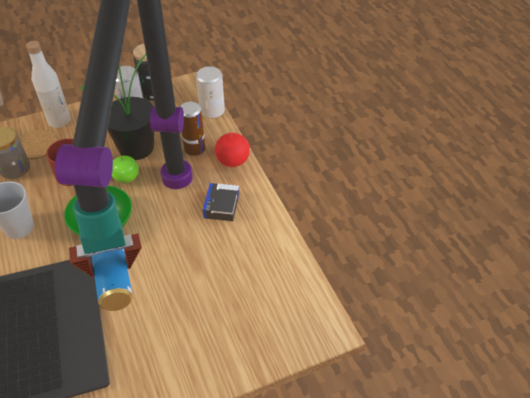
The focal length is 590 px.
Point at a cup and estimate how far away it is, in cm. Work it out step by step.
Pixel: (18, 216)
Opposite edges: (16, 182), (16, 238)
Size in the image = 238 - 182 = 56 px
Physical size ≈ 12.1 cm
Depth = focal length * physical size / size in the image = 590 * 12.1 / 56 = 127.5 cm
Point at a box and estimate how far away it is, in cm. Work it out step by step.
Pixel: (221, 201)
Opposite edges: (205, 200), (236, 203)
Size in the image = sqrt((236 - 205)^2 + (203 - 200)^2) = 31 px
Physical size ≈ 7.1 cm
Depth = focal length * physical size / size in the image = 590 * 7.1 / 31 = 135.1 cm
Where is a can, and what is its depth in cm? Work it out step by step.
Pixel: (112, 280)
Opposite edges: (106, 253), (117, 309)
Size in the image = sqrt((117 - 106)^2 + (309 - 253)^2) = 57 px
Physical size ≈ 9.2 cm
Depth = focal length * physical size / size in the image = 590 * 9.2 / 57 = 95.2 cm
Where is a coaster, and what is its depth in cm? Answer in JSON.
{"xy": [37, 143], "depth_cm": 148.3}
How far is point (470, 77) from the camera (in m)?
3.147
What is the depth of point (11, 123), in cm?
153.8
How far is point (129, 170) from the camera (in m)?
1.358
